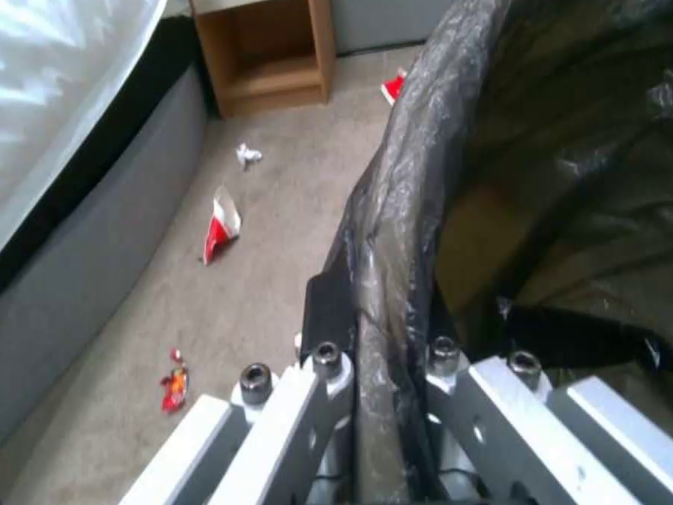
Can you tell me which is farther away, the small red scrap at x=174, y=381 or the spot at pixel x=227, y=64? Use a full sentence.

Of the pair the small red scrap at x=174, y=381 and the spot at pixel x=227, y=64, the one farther out is the spot at pixel x=227, y=64.

please estimate depth for the spot at pixel x=390, y=21
I need it in centimeters. Use a full sentence.

The spot at pixel x=390, y=21 sits 142 centimeters from the camera.

Estimate depth: the spot at pixel x=293, y=37. I need it in centimeters. Use a full sentence.

Measured from the camera, the spot at pixel x=293, y=37 is 143 centimeters away.

Out of the spot at pixel x=270, y=237 and the spot at pixel x=51, y=349, which one is the farther away? Use a full sentence.

Of the spot at pixel x=270, y=237 and the spot at pixel x=51, y=349, the camera is farther from the spot at pixel x=270, y=237.

What's the depth of the spot at pixel x=345, y=66 in this frame? I need it in centimeters. Use a full sentence.

The spot at pixel x=345, y=66 sits 142 centimeters from the camera.

What distance is the spot at pixel x=247, y=173 from the camera at? I need it in centimeters. Use a full sentence.

The estimated depth of the spot at pixel x=247, y=173 from the camera is 108 centimeters.

How much is the distance from the spot at pixel x=227, y=64 to the spot at pixel x=247, y=173? I need it in centimeters. Use a full sentence.

The vector from the spot at pixel x=227, y=64 to the spot at pixel x=247, y=173 has a length of 45 centimeters.

